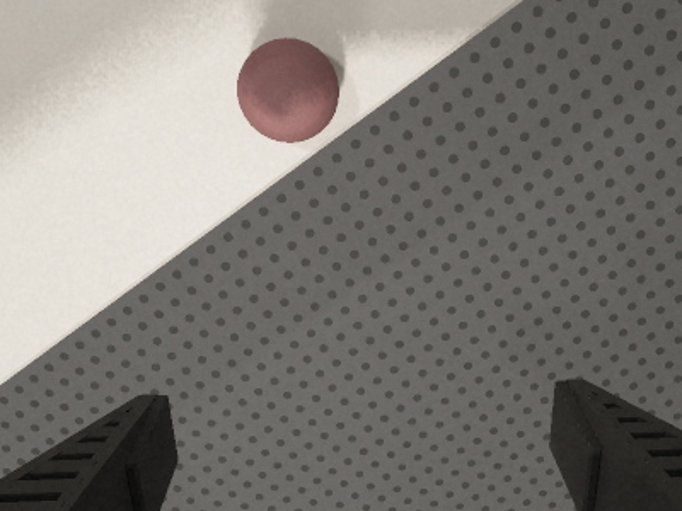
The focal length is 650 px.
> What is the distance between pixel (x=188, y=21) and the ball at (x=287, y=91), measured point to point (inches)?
2.4in.
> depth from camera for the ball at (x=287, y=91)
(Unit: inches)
9.4in.
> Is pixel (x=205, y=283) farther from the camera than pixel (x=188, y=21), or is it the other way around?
Pixel (x=205, y=283).
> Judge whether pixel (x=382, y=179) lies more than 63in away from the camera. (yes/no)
No.
